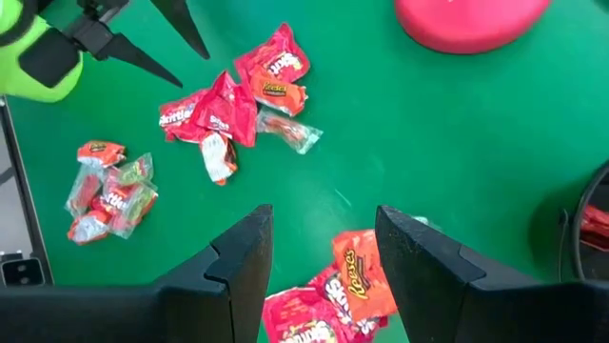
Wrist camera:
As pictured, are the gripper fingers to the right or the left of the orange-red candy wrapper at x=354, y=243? left
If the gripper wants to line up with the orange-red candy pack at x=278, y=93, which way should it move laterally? left
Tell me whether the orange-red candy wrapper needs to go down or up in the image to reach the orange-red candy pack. up
